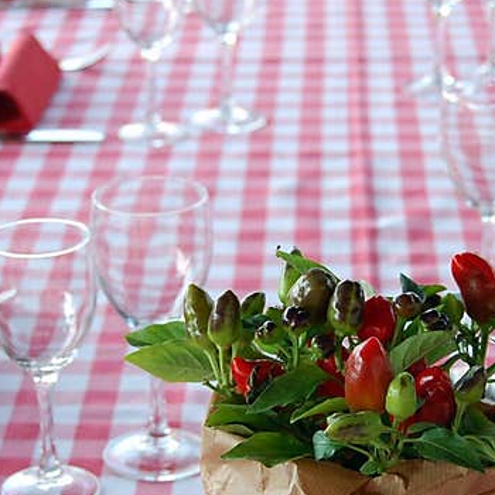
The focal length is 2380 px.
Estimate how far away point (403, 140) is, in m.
1.94
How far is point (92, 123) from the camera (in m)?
1.96
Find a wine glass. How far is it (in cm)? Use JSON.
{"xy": [150, 294], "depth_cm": 144.4}
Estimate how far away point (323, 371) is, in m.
1.19
